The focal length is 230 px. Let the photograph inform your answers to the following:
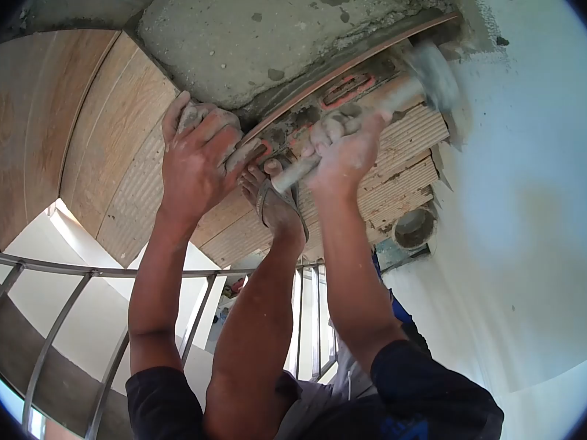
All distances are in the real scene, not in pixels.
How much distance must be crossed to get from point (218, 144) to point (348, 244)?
7.32 inches

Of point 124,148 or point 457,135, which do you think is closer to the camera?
point 124,148

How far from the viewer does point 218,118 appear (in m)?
0.207

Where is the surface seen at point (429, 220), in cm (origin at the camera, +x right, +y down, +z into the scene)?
(83.1, 0.6, 120.2)

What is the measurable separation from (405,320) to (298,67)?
1.442 metres

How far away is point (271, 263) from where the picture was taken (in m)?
0.414

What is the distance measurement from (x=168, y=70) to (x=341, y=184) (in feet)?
0.869

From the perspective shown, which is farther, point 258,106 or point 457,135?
point 457,135

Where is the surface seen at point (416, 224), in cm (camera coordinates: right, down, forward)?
(76.9, 2.9, 127.2)

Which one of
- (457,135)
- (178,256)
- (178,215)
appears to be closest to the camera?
(178,215)

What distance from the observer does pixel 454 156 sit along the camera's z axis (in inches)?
18.21

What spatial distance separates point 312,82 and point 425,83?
14.7cm

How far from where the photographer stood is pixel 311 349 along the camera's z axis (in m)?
0.833

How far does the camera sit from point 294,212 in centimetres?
48.1

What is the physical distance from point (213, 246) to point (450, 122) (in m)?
0.701

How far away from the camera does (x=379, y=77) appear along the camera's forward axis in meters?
0.340

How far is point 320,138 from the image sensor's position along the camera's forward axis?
0.251m

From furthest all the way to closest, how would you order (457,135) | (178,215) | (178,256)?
(457,135)
(178,256)
(178,215)

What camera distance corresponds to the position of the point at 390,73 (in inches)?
13.14

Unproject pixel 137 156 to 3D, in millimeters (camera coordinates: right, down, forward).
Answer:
(-225, -90, 258)

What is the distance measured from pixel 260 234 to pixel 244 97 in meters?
0.408

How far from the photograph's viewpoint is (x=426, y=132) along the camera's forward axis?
1.356 feet
